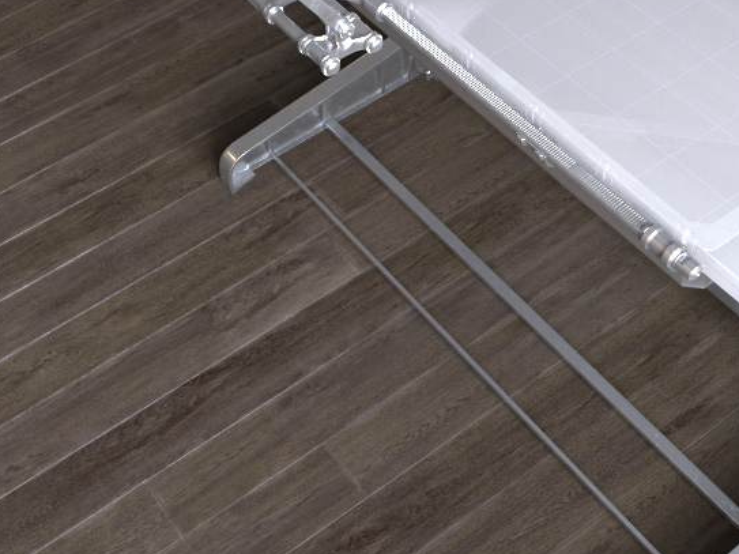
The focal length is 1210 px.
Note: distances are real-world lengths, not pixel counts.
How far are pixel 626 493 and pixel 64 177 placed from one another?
1.11 metres

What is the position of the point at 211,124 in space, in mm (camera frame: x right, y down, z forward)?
(-288, -278, 2185)

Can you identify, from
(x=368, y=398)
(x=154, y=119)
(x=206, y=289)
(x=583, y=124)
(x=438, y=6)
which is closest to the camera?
(x=583, y=124)

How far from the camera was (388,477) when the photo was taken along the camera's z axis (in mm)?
1728

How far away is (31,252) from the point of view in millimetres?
2032

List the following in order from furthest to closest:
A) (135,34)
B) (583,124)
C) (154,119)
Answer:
(135,34)
(154,119)
(583,124)

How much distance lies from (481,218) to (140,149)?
632mm

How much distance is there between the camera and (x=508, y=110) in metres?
1.06

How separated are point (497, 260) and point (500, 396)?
0.85ft

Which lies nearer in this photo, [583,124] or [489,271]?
[583,124]

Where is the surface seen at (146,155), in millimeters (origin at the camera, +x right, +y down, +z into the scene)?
(-400, -217, 2149)

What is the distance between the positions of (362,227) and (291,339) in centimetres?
24

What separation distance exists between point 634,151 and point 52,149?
55.8 inches

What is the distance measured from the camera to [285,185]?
2.08 m

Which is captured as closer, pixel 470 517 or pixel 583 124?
pixel 583 124

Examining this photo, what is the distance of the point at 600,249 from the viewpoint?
1.94 m

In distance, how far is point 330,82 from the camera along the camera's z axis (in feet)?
6.83

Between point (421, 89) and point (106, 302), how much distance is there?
27.3 inches

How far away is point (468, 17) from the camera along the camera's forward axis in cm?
113

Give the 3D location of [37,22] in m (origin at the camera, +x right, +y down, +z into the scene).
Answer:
(-0.67, -0.51, 2.40)

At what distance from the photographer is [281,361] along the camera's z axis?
1.86 metres

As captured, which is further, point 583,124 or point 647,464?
point 647,464

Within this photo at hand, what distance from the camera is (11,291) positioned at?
6.51 ft
